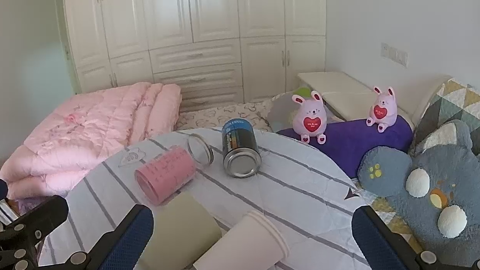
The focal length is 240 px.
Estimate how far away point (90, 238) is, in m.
0.295
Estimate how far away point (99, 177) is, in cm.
43.0
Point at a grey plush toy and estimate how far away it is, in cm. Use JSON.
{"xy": [445, 192], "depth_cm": 51.1}
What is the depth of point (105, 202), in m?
0.368
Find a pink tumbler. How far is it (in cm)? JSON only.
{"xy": [166, 173], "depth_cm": 35.9}
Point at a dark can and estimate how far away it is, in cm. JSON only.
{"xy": [239, 148], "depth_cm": 39.6}
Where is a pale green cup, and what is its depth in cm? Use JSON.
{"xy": [179, 240], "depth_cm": 24.9}
